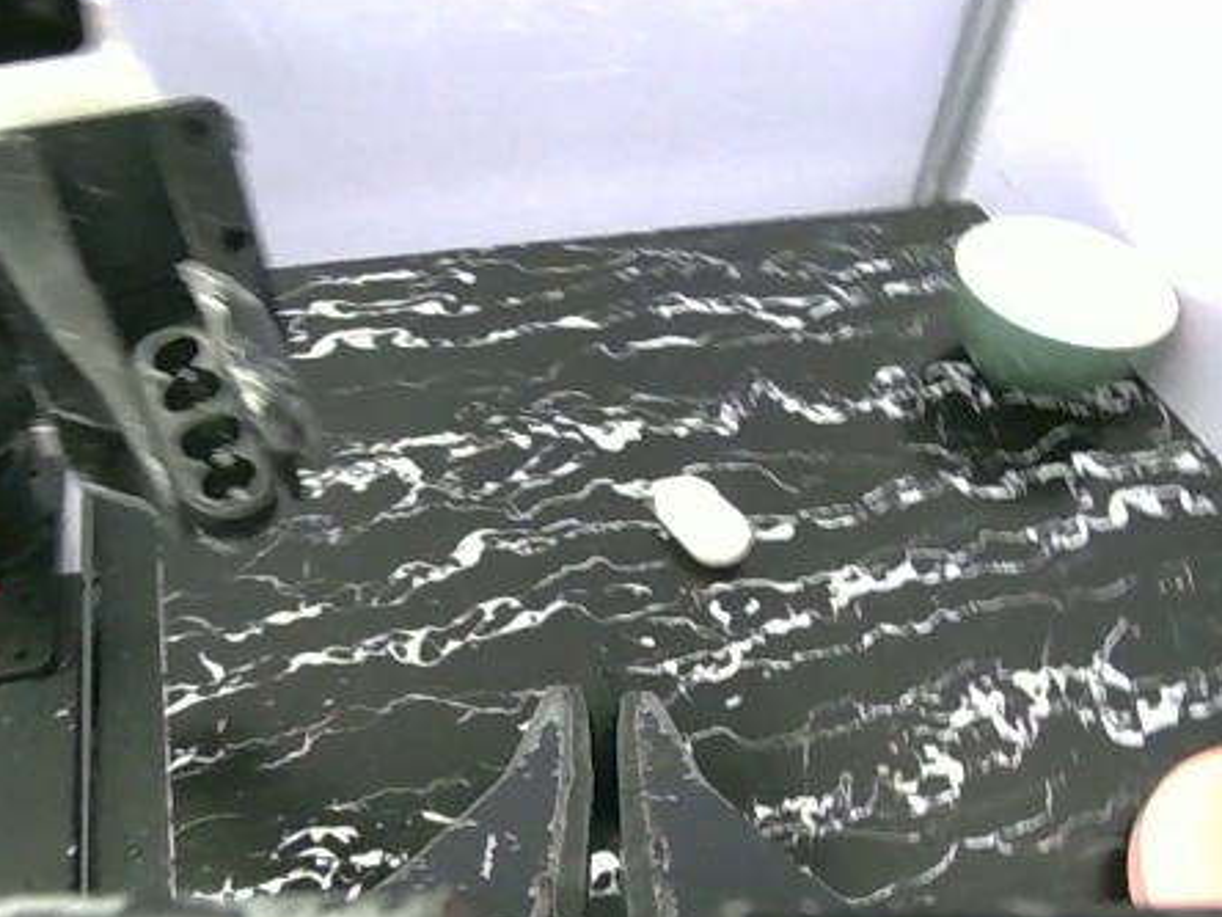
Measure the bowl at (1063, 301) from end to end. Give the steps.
True size ~ 15.5 cm
Edge pixels: (956, 305), (1179, 305)
Apparent size = 1179 - 956 = 223 px
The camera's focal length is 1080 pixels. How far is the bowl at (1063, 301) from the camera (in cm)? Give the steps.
Distance = focal length * true size / apparent size = 1080 * 15.5 / 223 = 75.1 cm
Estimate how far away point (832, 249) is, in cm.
90.1
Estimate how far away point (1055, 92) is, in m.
0.854
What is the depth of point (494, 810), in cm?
9.8
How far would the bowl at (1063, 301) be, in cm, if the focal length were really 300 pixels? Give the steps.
Distance = focal length * true size / apparent size = 300 * 15.5 / 223 = 20.9 cm
